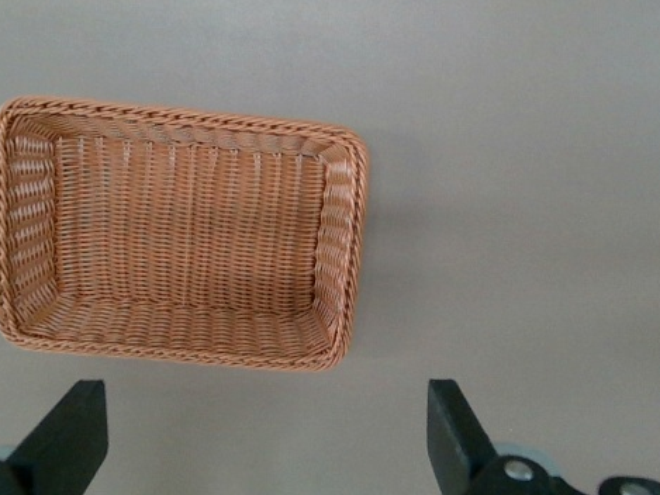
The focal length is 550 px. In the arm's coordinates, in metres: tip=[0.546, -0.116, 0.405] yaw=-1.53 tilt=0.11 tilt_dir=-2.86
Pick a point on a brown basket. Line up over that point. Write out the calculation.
Brown basket: pixel (178, 235)
Where the gripper would land: (281, 171)
Error right in the picture ≈ -0.110 m
Error up in the picture ≈ -0.065 m
Picture right, in the arm's axes = (cos(yaw), sin(yaw)) = (cos(-1.53), sin(-1.53)) = (0.041, -0.999)
Picture up, in the arm's axes = (-sin(yaw), cos(yaw)) = (0.999, 0.041)
Move = error right × picture right + error up × picture up = -0.110 × (0.041, -0.999) + (-0.065) × (0.999, 0.041) = (-0.069, 0.107) m
Target = tip + move = (0.546, -0.116) + (-0.069, 0.107) = (0.477, -0.009) m
Length of the move = √((-0.069)² + 0.107²) = 0.127 m
Lined up to begin with (within 0.02 m)? 0.127 ≥ 0.02, so no
